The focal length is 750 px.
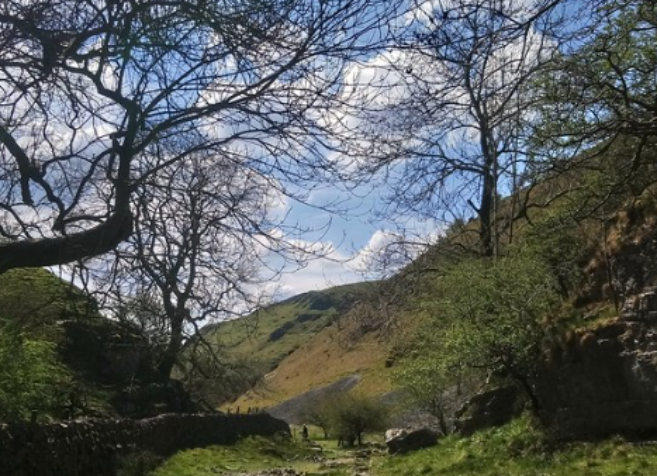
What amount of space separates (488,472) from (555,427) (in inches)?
73.7

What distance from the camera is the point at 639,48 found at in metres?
10.6

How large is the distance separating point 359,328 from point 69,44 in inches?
1051

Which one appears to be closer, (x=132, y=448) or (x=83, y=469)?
(x=83, y=469)

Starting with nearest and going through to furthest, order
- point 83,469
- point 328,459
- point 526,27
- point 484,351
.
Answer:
point 526,27 < point 83,469 < point 484,351 < point 328,459

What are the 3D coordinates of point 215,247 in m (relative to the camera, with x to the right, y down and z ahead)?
(-1.36, 0.10, 9.03)

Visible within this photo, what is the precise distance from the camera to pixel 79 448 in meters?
13.3

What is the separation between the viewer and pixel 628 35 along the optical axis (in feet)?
33.3

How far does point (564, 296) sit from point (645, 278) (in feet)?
13.2

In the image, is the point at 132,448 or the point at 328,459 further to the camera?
the point at 328,459

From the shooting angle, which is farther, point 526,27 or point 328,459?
point 328,459

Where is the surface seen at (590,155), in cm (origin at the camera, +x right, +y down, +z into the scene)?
(351, -112, 1031)

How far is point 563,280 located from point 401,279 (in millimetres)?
9718

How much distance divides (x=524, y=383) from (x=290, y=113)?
11.0m

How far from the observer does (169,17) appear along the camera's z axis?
6.61 m

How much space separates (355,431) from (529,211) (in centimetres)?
1617

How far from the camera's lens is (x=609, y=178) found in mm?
14607

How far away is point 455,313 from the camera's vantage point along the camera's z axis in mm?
18839

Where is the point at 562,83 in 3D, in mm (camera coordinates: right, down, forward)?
(2957, -1965, 9653)

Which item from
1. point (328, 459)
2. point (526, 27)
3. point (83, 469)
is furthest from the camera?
point (328, 459)

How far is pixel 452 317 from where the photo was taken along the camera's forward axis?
63.2ft

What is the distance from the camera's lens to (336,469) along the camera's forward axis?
71.8ft

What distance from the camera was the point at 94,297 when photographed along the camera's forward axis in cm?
884
